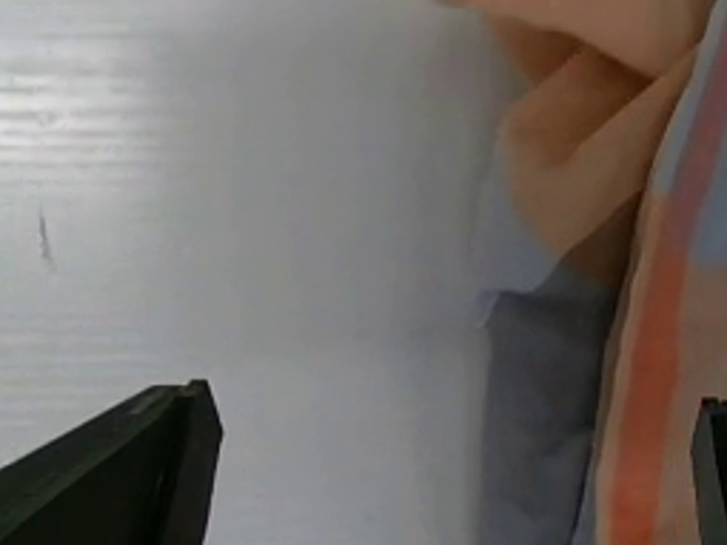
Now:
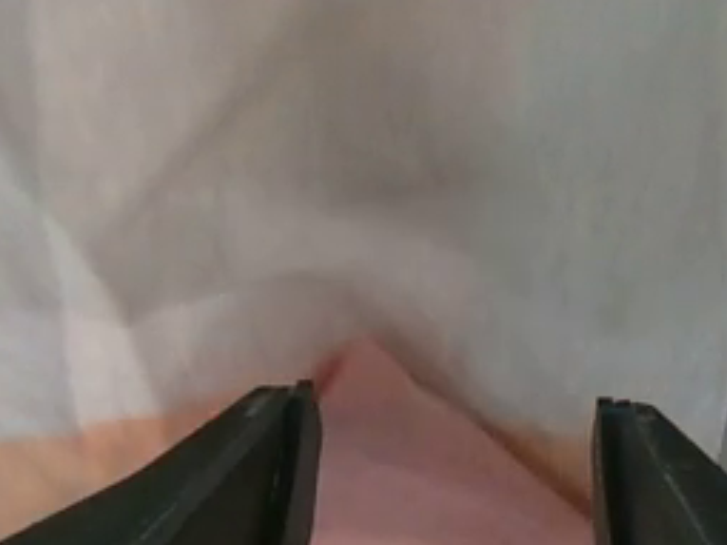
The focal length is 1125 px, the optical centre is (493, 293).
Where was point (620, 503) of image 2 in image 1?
on the gripper
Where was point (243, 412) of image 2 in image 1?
on the gripper
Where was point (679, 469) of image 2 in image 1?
on the gripper
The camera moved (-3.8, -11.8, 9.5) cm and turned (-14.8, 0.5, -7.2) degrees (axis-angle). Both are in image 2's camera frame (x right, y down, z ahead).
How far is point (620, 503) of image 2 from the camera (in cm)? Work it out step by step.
Same point in image 1: it moves with the camera, so can't triangulate
Depth by eye ~ 13.1 cm
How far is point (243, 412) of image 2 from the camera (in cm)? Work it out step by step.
Same point in image 1: it moves with the camera, so can't triangulate
Depth by eye ~ 13.4 cm
